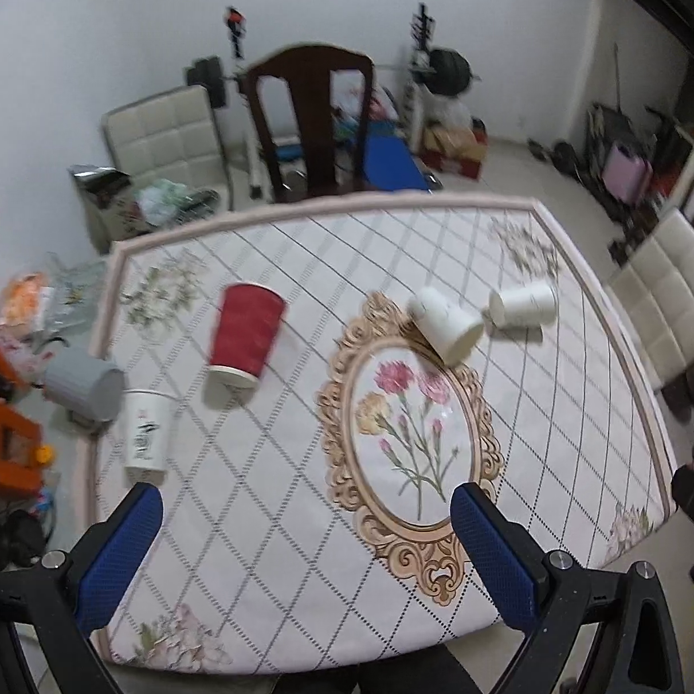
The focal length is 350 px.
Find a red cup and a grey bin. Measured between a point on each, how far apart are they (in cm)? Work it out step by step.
Red cup: at (247, 334), depth ≈ 40.5 cm
Grey bin: at (84, 383), depth ≈ 37.8 cm
Difference in the image plane ≈ 21.6 cm
Depth difference = 40.5 - 37.8 = 2.7 cm
Straight-line distance = √(difference in the image plane² + depth difference²) = √(21.6² + 2.7²) = 21.8 cm
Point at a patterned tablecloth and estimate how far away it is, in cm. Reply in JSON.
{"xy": [279, 509], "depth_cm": 37.5}
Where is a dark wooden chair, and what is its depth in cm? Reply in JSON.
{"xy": [310, 114], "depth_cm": 90.3}
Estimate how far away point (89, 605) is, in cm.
6.3
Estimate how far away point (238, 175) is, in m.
1.902
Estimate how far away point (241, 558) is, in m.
0.353
